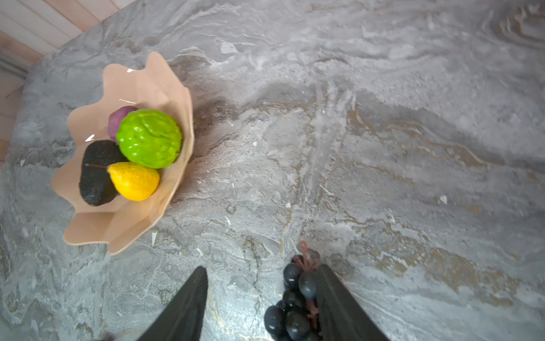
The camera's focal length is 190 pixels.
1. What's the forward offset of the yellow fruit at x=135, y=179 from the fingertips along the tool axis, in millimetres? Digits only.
156
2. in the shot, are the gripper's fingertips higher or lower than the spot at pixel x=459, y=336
higher
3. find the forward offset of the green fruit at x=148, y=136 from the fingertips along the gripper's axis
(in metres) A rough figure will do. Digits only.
0.16
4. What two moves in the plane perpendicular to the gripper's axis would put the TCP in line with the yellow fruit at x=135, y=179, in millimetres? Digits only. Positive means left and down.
(159, 38)
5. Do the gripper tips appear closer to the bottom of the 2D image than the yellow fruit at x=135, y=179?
yes
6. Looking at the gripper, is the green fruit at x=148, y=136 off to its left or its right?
left
